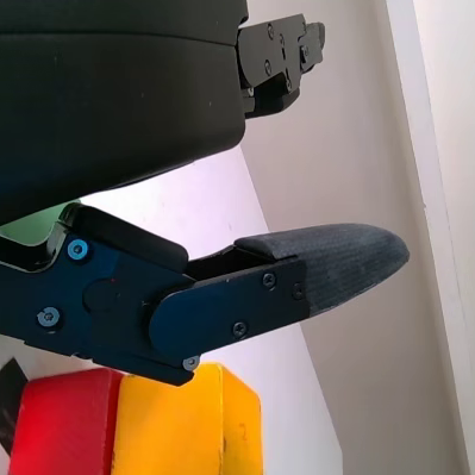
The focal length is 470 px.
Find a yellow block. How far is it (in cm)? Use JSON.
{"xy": [188, 439], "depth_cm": 17.6}
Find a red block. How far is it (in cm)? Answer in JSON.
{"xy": [61, 455], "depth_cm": 18.2}
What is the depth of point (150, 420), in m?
0.184
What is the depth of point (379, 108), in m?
0.617
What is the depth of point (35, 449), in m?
0.186
